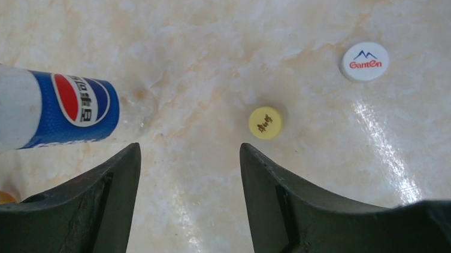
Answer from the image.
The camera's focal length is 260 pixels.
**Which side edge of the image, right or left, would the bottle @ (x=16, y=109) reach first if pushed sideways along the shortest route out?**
Left.

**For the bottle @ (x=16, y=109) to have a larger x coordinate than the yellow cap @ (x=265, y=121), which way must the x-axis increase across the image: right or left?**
Left.

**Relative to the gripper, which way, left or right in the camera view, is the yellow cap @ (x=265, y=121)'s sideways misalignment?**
Right.

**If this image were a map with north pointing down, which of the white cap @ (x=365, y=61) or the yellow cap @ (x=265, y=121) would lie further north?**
The yellow cap.

